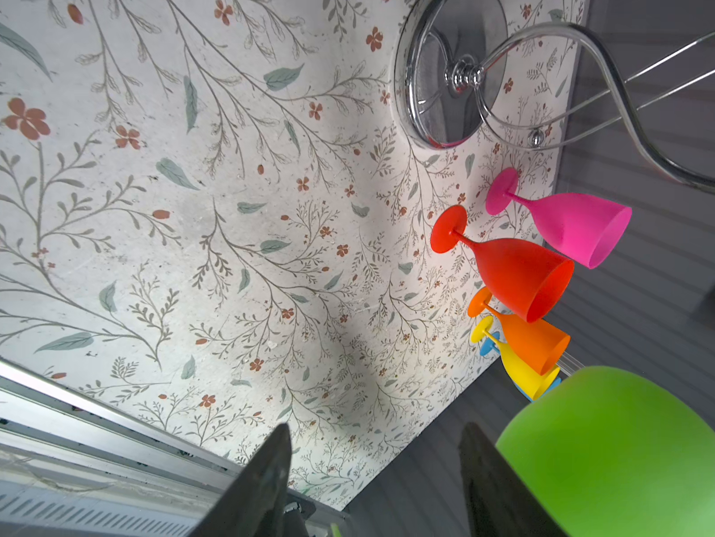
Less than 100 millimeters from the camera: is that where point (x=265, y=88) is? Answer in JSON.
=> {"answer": false}
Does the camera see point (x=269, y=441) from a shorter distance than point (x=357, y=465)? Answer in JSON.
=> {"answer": true}
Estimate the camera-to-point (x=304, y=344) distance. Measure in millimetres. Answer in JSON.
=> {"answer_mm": 408}
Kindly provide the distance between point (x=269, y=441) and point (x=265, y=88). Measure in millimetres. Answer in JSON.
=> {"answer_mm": 244}
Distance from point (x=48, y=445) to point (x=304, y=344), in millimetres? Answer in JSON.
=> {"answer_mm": 249}
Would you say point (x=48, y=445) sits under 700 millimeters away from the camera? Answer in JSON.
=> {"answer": true}
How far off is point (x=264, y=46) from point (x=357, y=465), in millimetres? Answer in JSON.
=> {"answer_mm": 734}
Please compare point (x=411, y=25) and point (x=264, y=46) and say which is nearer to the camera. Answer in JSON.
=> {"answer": "point (x=264, y=46)"}
